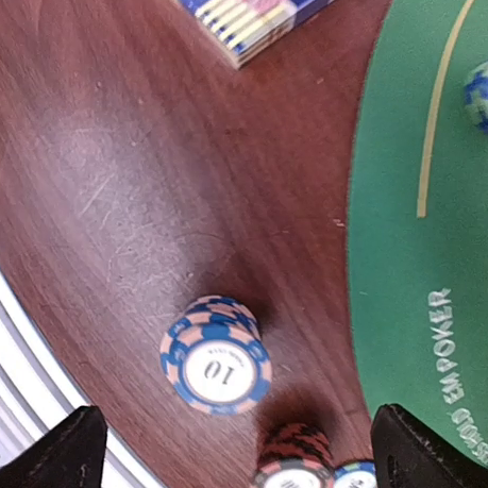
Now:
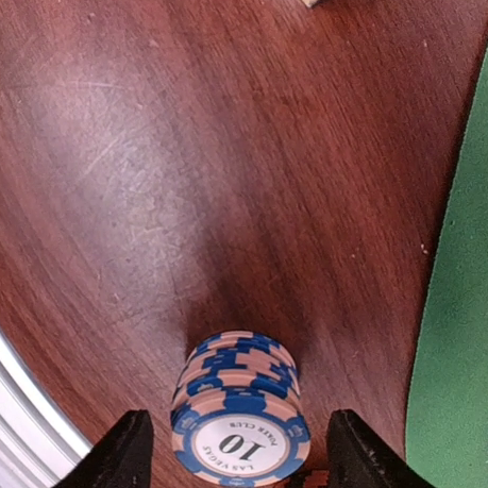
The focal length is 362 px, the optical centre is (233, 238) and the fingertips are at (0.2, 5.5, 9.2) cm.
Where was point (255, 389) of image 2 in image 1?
[221, 321]
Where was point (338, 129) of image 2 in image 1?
[264, 146]
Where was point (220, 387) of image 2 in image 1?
[197, 323]
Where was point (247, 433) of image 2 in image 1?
[221, 358]
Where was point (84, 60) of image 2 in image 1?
[95, 114]
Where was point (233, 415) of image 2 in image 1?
[209, 343]
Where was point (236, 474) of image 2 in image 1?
[221, 401]
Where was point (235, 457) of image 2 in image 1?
[217, 383]
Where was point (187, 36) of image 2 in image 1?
[162, 96]
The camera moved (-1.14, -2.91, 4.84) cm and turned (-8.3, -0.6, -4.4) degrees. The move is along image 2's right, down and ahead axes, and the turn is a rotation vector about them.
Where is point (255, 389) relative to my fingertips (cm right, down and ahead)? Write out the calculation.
Match in image 1: (221, 321)
Lens distortion: small
Without the rotation = (221, 321) rotated by (8.3, 0.6, 4.4) degrees = (221, 266)
Disparity in y = 266 - 389 = -123 px
Pixels from centre = 266 - 238 = 28 px
Depth = (focal length * move down - pixels from centre * move ahead) / disparity = (362 * (-2.91) - 28 * 4.84) / (-123) = (-1053.42 - 135.52) / (-123) = -1188.94 / (-123) = 9.7 cm
Right of the camera: about 0.6 cm
Down from the camera: about 4.3 cm
Offset = (right, down, depth) - fingertips = (0.6, 4.3, 9.7) - (0.2, 5.5, 9.2) = (0.4, -1.2, 0.5) cm
Between the fingers? maybe
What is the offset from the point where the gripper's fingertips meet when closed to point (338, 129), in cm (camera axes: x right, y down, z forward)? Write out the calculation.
Match in image 1: (264, 146)
Lens distortion: too large to triangulate
Estimated depth: about 9.7 cm
Right of the camera: about 3.0 cm
Down from the camera: about -3.1 cm
Offset = (right, down, depth) - fingertips = (3.0, -3.1, 9.7) - (0.2, 5.5, 9.2) = (2.8, -8.6, 0.5) cm
Between the fingers? no
